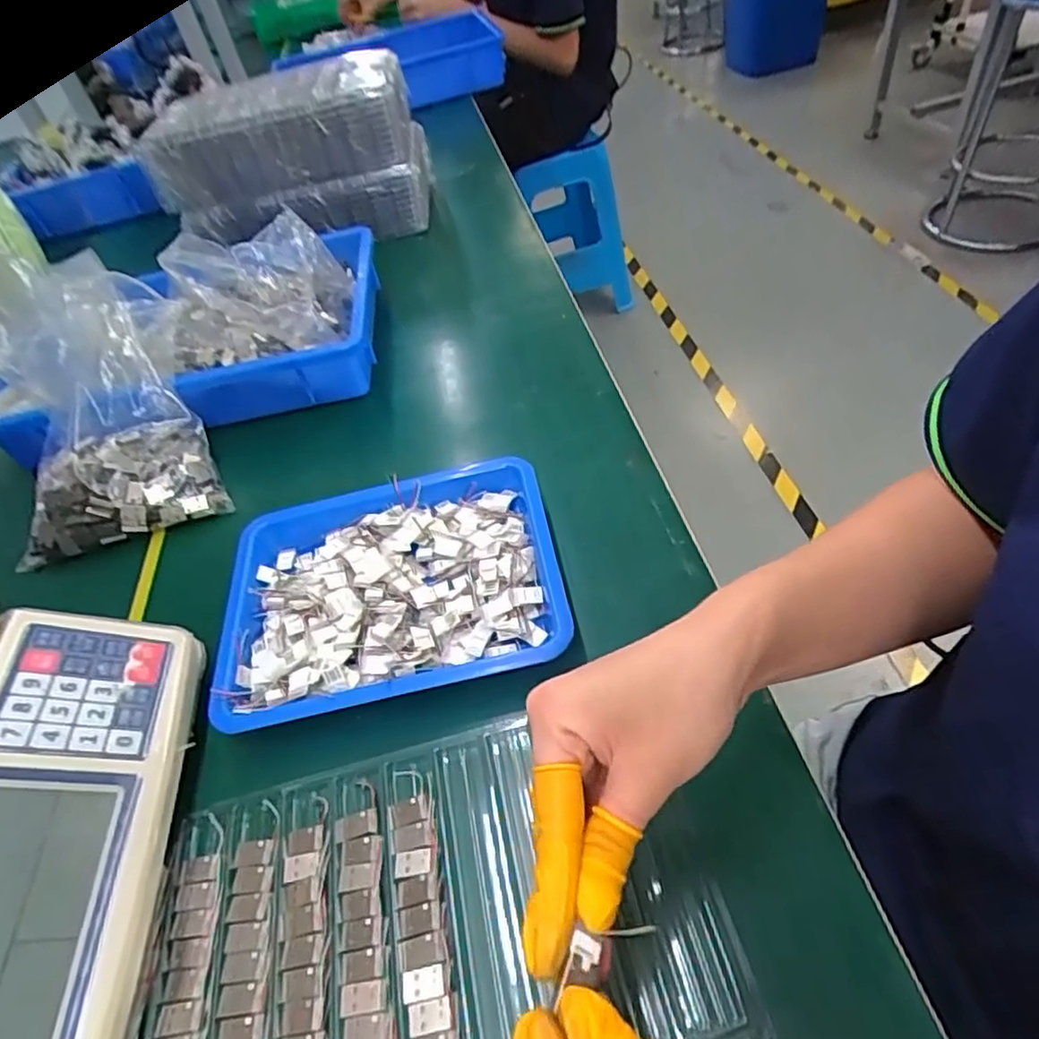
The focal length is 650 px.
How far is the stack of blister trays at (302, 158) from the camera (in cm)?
80.6
